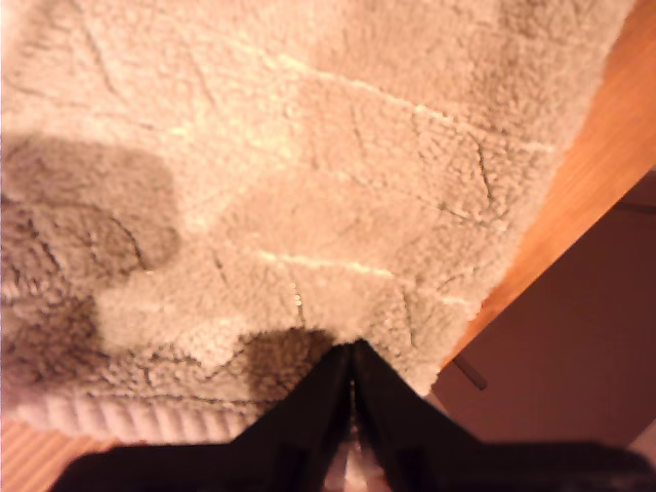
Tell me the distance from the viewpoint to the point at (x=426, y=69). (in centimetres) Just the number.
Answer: 11.1
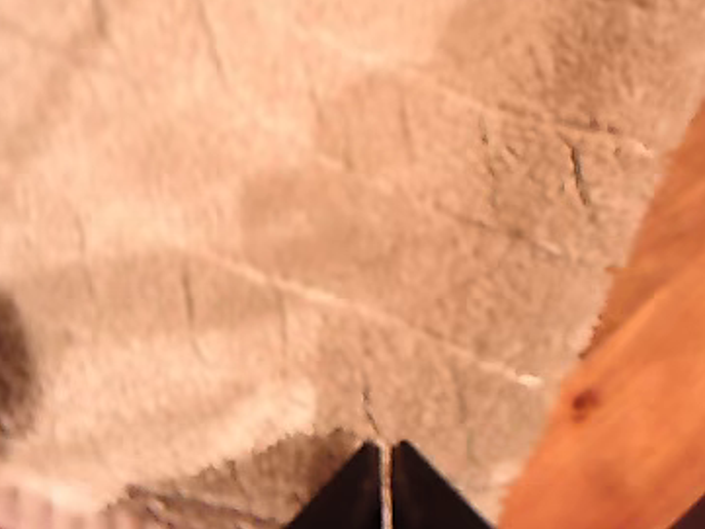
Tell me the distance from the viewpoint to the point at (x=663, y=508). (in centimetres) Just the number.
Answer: 18.3
